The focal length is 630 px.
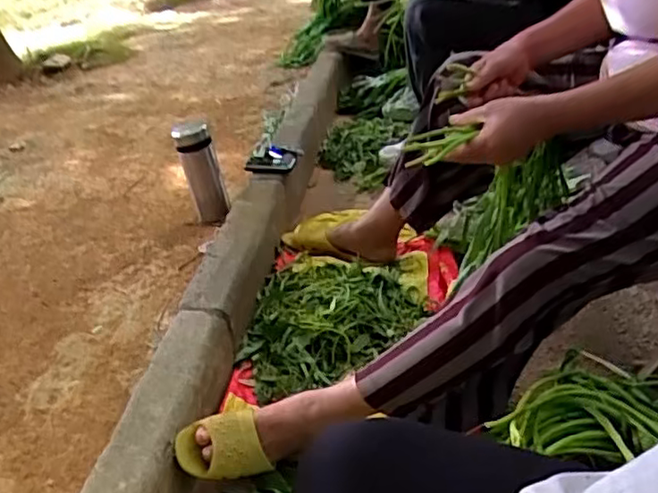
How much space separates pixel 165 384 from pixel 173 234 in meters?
0.577

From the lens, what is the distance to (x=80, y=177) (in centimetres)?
186.5

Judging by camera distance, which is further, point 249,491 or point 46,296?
point 46,296

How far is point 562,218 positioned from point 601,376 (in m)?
0.354

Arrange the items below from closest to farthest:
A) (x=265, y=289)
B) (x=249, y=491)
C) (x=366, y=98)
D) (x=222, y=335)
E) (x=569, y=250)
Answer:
(x=569, y=250) → (x=249, y=491) → (x=222, y=335) → (x=265, y=289) → (x=366, y=98)

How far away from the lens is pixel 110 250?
56.98 inches

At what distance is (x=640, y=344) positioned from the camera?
1094 millimetres

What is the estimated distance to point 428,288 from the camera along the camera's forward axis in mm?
1238

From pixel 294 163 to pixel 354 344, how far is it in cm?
61.4

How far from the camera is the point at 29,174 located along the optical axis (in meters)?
1.911

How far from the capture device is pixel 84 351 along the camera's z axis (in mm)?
1131

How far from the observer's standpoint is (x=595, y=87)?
76.2cm

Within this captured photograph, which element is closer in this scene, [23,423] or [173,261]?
[23,423]

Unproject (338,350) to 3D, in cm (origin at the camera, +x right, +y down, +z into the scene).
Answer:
(1.6, 18.3, 110.8)

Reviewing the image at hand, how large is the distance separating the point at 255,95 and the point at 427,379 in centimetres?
169.9

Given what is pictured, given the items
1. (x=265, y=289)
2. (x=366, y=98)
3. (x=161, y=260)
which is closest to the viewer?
(x=265, y=289)

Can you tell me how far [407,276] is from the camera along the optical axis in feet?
4.188

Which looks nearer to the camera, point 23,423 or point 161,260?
point 23,423

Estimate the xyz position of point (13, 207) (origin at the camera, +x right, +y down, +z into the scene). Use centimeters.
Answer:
(-87.9, -10.9, 172.0)

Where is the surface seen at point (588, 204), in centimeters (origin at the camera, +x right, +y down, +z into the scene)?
(33.7, -5.5, 83.1)

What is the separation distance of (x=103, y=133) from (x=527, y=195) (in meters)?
1.597

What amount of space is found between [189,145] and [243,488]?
0.803 m

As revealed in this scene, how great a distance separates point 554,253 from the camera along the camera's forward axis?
0.806 meters
